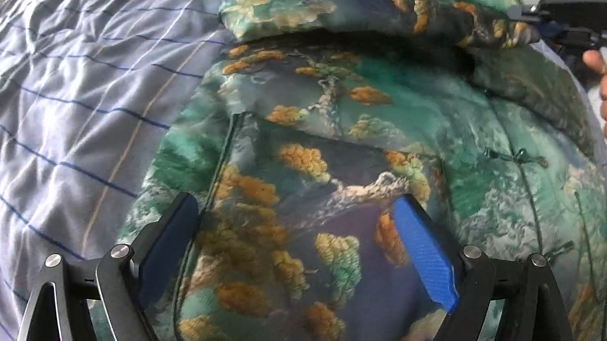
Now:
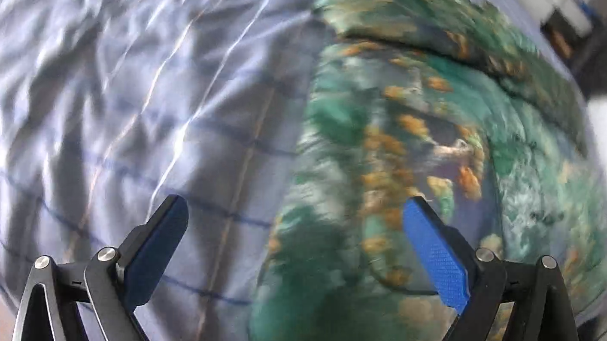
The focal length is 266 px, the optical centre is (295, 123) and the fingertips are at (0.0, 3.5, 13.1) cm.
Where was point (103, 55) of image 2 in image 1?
[23, 98]
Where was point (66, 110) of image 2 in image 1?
out of view
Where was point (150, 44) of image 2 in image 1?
[56, 85]
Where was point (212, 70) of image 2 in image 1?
[89, 110]
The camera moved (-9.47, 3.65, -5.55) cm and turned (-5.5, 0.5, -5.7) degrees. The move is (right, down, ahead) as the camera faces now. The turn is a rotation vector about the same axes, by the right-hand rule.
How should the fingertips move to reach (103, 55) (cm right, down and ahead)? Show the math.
Same point in image 1: (23, 98)
Lens distortion: too large to triangulate
Depth by eye ≈ 17.2 cm
Right of the camera ≈ -15.8 cm
Down from the camera ≈ -5.6 cm
Offset = (right, down, depth) − fingertips = (-15.8, -5.6, 17.2) − (0.0, 3.5, 13.1) = (-15.8, -9.1, 4.1) cm
Would the fingertips close on that exact spot? no
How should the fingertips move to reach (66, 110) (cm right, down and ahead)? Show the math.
Same point in image 1: out of view, so can't triangulate
Depth by eye ≈ 14.8 cm
Right of the camera ≈ -17.6 cm
Down from the camera ≈ -1.0 cm
Offset = (right, down, depth) − fingertips = (-17.6, -1.0, 14.8) − (0.0, 3.5, 13.1) = (-17.6, -4.5, 1.7) cm
Would the fingertips close on that exact spot? no
